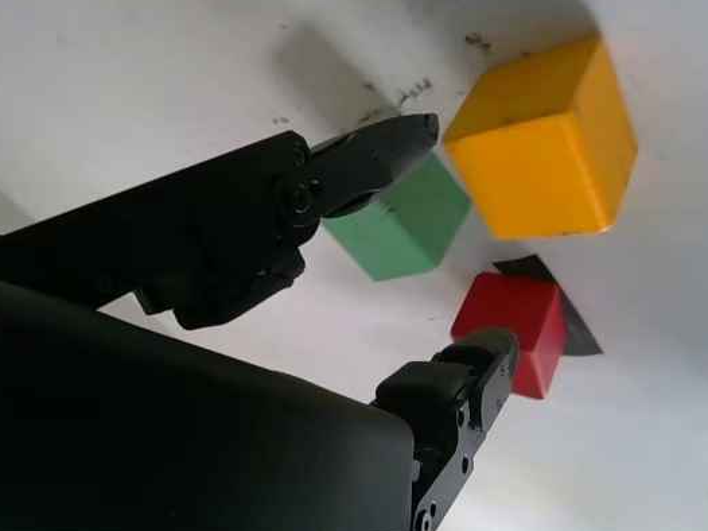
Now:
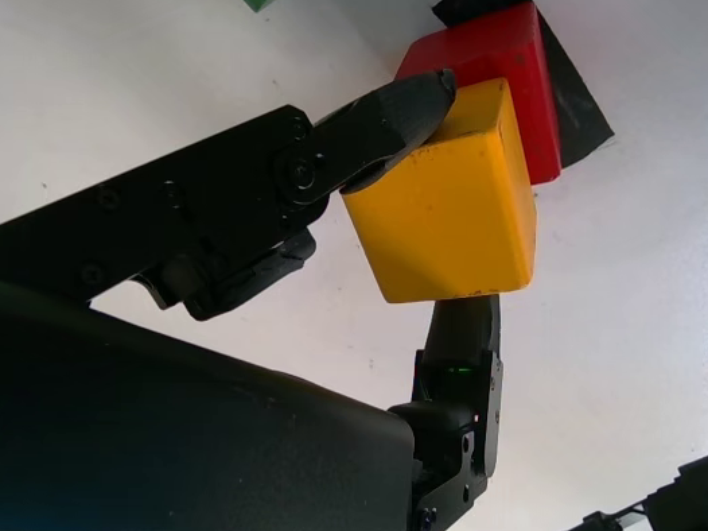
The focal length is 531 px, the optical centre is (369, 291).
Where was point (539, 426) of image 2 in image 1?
[537, 466]
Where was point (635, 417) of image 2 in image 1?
[607, 482]
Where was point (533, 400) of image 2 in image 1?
[535, 452]
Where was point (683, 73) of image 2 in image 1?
[651, 340]
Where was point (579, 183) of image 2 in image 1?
[578, 365]
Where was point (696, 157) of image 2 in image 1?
[658, 378]
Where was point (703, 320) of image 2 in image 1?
[657, 451]
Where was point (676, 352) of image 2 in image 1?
[638, 460]
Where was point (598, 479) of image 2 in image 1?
[577, 504]
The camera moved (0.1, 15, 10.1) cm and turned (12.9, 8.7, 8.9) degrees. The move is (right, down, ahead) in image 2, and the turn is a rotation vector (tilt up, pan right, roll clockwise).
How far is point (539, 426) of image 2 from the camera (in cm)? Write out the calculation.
Match in image 1: (537, 466)
Lens distortion: small
With the camera's turn undone = (537, 466) rotated by (-12.9, -8.7, -8.9) degrees = (500, 576)
Parallax in y = 576 − 426 = 150 px
Pixels from centre = 576 − 291 = 285 px
Depth = (focal length × move down − pixels from centre × move ahead) / parallax = (531 × 15 − 285 × 10.1) / 150 = (7965 − 2878.5) / 150 = 5086.5 / 150 = 33.9 cm
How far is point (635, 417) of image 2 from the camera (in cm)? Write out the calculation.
Match in image 1: (607, 482)
Lens distortion: small
With the camera's turn undone = (607, 482) rotated by (-12.9, -8.7, -8.9) degrees = (571, 577)
Parallax in y = 577 − 417 = 160 px
Pixels from centre = 577 − 291 = 286 px
Depth = (focal length × move down − pixels from centre × move ahead) / parallax = (531 × 15 − 286 × 10.1) / 160 = (7965 − 2888.6) / 160 = 5076.4 / 160 = 31.7 cm
